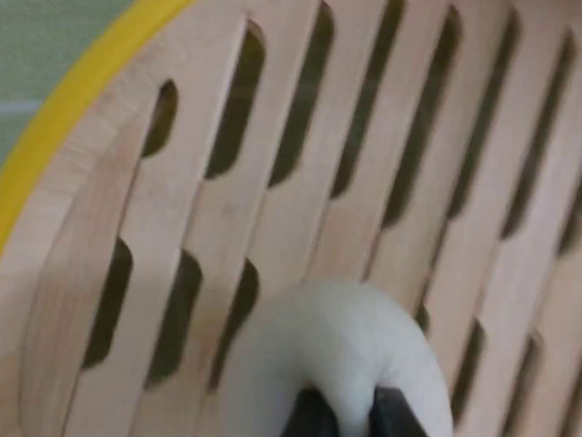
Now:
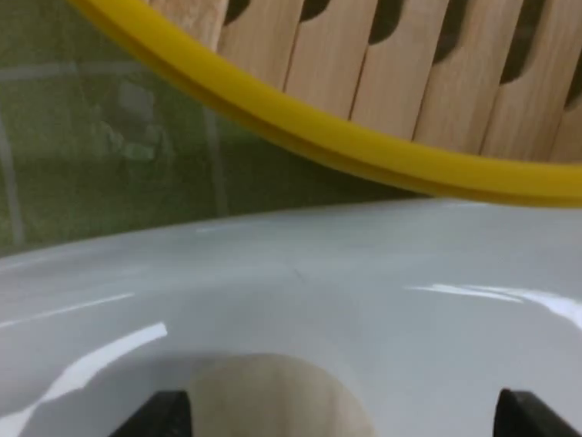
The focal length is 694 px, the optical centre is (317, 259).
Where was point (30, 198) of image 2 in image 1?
out of view
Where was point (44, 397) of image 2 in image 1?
out of view
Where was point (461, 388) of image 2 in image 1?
out of view
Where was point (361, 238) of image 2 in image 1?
out of view
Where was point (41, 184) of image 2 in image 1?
out of view
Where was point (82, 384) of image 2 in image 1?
out of view
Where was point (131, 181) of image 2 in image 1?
out of view
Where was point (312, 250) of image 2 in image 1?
out of view
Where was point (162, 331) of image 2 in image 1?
out of view
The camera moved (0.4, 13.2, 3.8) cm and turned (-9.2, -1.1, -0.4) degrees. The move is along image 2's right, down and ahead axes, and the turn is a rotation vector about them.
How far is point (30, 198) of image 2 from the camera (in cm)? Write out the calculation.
Match in image 1: out of view, so can't triangulate
Depth: about 16.3 cm
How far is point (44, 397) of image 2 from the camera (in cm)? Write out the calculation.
Match in image 1: out of view, so can't triangulate
Depth: about 16.4 cm
